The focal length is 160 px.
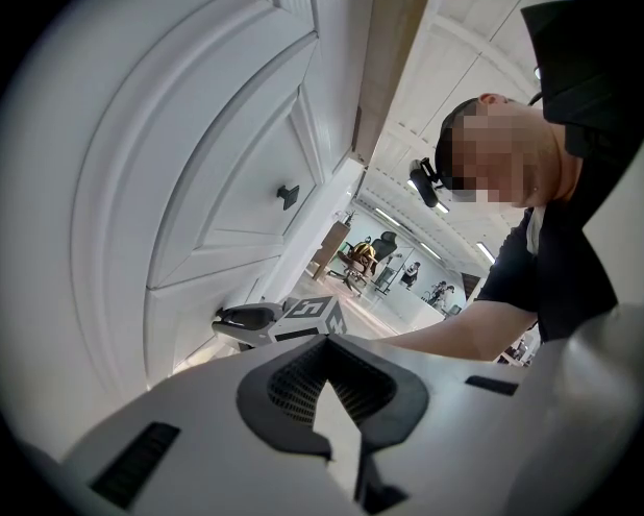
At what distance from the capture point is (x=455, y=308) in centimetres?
535.7

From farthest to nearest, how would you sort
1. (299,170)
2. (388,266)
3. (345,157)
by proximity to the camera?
1. (388,266)
2. (345,157)
3. (299,170)

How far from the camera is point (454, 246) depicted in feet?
15.392

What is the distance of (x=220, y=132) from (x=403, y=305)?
4542mm

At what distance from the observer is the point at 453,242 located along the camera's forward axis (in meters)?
4.538

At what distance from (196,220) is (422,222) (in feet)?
20.516

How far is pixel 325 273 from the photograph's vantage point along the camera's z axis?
2.523 meters

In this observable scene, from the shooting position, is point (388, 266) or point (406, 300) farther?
point (388, 266)

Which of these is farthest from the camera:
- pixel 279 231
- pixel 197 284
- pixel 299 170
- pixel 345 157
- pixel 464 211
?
pixel 464 211

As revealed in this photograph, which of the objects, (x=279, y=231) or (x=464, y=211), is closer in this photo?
(x=279, y=231)

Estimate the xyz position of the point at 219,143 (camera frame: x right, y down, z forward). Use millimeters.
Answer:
(-62, -69, 73)

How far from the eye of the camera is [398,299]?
4005 millimetres

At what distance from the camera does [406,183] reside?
12.093 feet

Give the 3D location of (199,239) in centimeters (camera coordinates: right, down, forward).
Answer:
(-9.9, -1.5, 10.9)

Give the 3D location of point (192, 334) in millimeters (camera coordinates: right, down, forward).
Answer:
(-199, 116, 189)

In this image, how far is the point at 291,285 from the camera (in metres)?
1.085

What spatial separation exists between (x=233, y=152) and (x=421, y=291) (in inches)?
257.82

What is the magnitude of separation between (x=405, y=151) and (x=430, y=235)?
397.0 cm

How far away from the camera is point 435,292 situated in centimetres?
493.9

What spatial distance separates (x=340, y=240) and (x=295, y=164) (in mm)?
1679

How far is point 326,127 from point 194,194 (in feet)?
0.609

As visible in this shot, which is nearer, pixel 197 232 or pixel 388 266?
pixel 197 232

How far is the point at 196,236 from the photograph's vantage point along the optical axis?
0.104 metres
